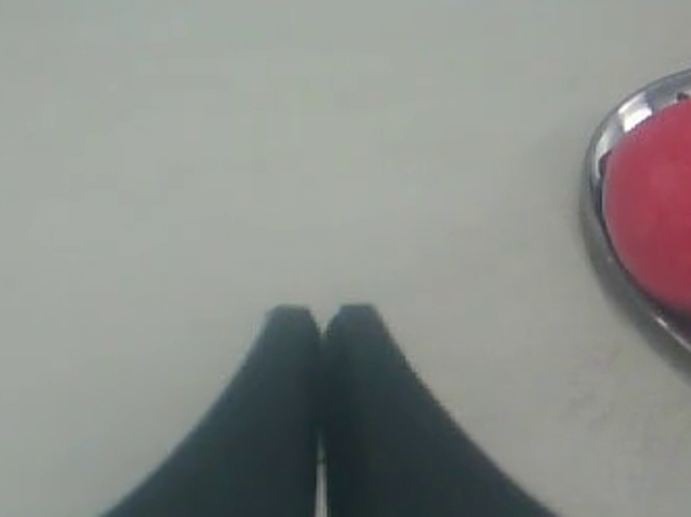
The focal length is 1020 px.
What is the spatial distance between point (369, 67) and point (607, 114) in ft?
0.386

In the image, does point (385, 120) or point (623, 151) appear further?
point (385, 120)

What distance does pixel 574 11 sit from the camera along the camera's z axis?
555 mm

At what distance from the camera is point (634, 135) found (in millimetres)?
365

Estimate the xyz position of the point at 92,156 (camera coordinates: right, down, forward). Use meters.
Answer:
(-0.110, -0.044, 0.437)

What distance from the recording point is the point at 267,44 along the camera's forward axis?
0.514 m

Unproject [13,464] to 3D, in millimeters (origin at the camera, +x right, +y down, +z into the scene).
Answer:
(-101, 61, 319)

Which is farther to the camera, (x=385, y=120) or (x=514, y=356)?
(x=385, y=120)

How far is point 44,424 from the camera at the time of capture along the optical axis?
0.330 metres

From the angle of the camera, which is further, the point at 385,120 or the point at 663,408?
the point at 385,120

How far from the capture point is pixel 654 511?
30.9 cm

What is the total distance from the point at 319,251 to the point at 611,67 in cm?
20.6

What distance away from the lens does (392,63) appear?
0.502m

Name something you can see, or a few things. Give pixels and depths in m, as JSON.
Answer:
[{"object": "bare cream bench", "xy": [87, 92], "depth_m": 0.478}]

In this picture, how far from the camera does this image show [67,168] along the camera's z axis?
43.1 centimetres

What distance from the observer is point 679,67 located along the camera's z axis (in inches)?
20.13

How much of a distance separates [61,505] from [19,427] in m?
0.034

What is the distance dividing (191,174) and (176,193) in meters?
0.013
